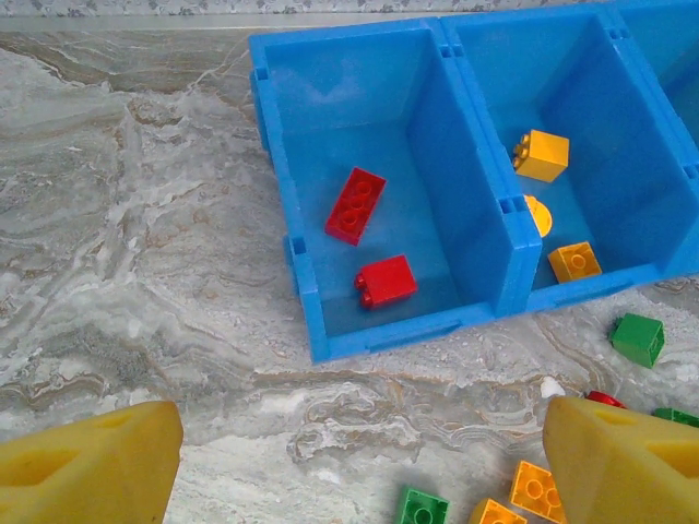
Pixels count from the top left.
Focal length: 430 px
[request] With a gradient filter shading the upper part of the frame, which of the green brick at pixel (637, 337) or the red lego at pixel (353, 210) receives heavier shading?
[reply] The red lego
[request] The green brick at pixel (637, 337) should sit in the middle of the final image. Adding canvas is not allowed, only trimming: which side, left or right?
[reply] Left
[request] To crop this photo so the red lego at pixel (353, 210) stays in but the green brick at pixel (637, 337) is cut off, which side should I trim from, right or left?
[reply] Right
